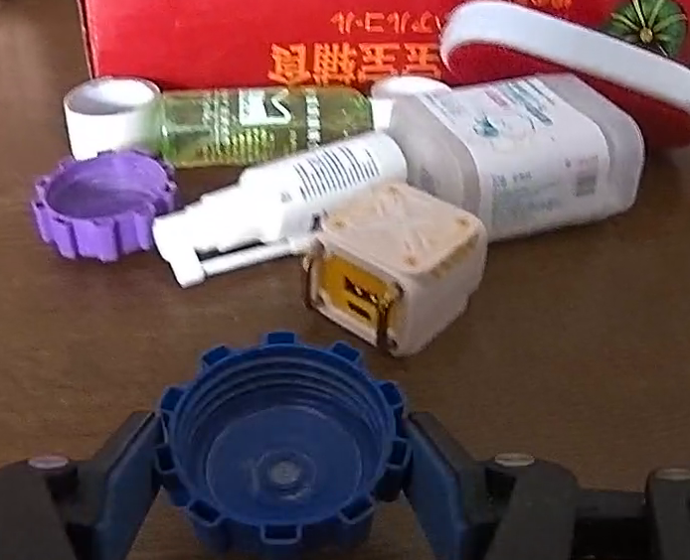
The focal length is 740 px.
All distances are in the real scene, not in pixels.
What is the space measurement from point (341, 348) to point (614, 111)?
173mm

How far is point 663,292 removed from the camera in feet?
0.849

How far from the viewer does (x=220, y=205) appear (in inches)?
9.90

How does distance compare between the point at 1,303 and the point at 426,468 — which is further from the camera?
the point at 1,303

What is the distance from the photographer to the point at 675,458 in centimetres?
19.8

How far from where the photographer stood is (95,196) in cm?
27.7

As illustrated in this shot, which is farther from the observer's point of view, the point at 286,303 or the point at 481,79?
the point at 481,79

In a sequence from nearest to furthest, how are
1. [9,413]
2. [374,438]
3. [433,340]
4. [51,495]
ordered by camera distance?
[51,495], [374,438], [9,413], [433,340]

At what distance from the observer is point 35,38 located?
17.63 inches

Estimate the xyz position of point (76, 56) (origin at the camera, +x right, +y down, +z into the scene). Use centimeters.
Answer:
(-16.4, -13.8, 42.1)

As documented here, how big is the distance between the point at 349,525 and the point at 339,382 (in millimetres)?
36

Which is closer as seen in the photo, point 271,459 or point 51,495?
point 51,495

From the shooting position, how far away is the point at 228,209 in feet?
0.825

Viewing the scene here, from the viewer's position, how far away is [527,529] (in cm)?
8.6

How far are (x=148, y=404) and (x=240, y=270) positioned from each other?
6.7 centimetres

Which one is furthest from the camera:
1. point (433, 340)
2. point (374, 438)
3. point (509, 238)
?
point (509, 238)

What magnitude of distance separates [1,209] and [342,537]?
22.2cm

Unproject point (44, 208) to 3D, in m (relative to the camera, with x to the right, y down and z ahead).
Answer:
(-0.107, -0.025, 0.250)

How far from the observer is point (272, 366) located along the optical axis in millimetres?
160

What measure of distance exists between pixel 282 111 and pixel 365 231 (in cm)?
9.6

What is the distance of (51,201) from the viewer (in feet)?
0.863

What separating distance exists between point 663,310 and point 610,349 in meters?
0.033

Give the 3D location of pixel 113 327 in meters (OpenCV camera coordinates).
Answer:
(-0.075, 0.016, 0.234)
